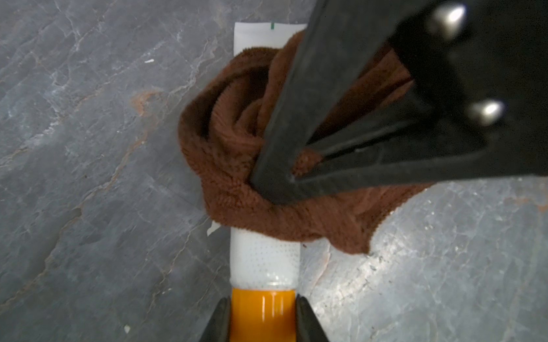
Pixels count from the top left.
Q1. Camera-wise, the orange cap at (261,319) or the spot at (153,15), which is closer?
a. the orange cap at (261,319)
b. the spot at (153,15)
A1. a

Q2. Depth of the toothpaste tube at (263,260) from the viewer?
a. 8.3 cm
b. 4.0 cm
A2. a

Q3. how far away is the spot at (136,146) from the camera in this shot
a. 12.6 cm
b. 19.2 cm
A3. a

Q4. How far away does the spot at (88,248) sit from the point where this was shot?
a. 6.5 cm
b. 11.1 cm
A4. b

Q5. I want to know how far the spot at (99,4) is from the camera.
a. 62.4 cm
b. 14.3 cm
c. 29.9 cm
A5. b

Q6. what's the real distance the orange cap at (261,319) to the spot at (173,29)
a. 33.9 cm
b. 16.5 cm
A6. b

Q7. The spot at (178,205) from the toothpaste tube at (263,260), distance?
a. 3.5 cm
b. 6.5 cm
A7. b

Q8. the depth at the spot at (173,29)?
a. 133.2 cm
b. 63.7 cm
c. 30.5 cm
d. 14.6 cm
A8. d

